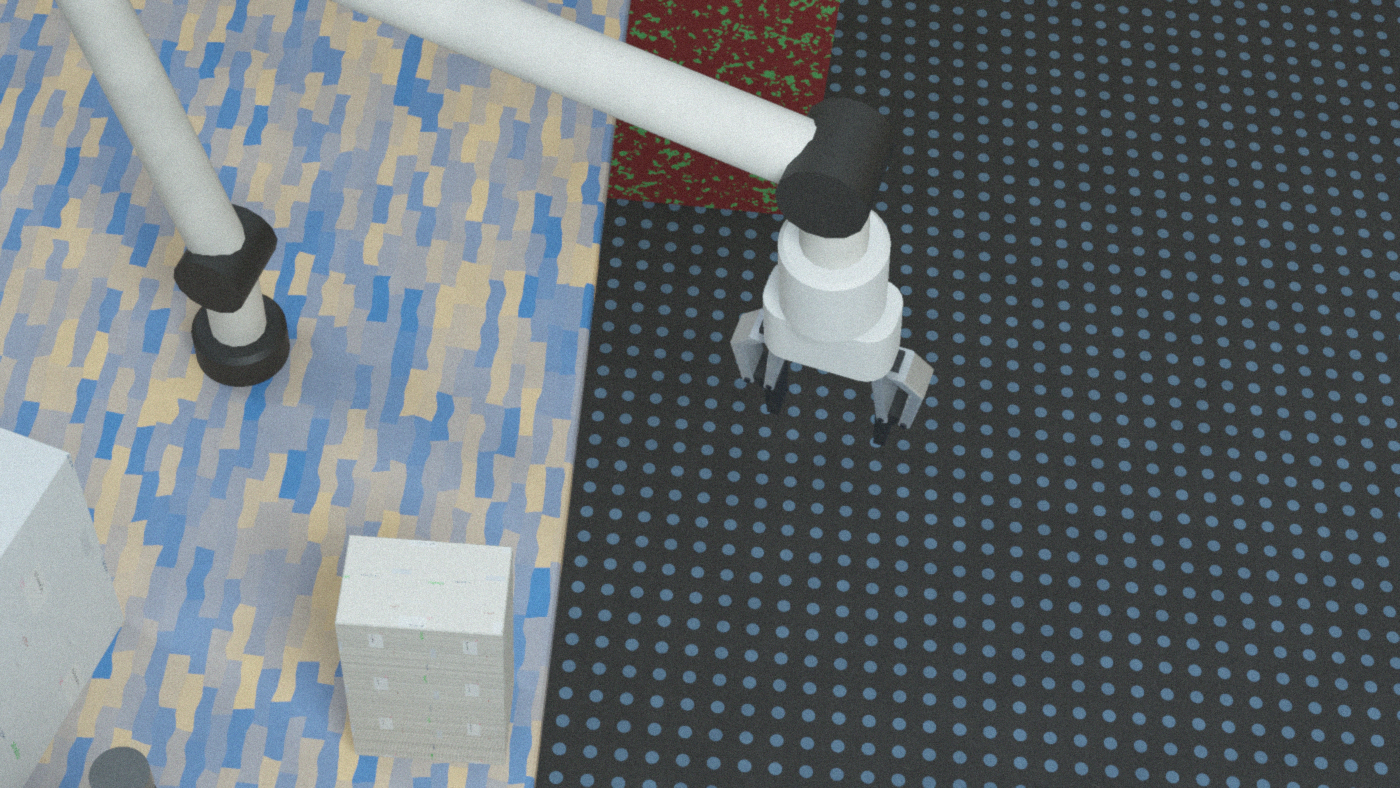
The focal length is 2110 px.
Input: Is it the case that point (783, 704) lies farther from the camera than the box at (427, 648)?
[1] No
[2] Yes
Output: [2] Yes
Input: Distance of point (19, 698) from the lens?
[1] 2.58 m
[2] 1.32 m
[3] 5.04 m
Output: [2] 1.32 m
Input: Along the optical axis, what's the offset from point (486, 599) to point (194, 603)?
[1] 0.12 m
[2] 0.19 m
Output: [2] 0.19 m
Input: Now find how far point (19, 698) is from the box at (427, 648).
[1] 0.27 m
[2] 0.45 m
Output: [1] 0.27 m
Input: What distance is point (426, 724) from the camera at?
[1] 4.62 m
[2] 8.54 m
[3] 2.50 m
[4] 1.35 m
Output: [4] 1.35 m
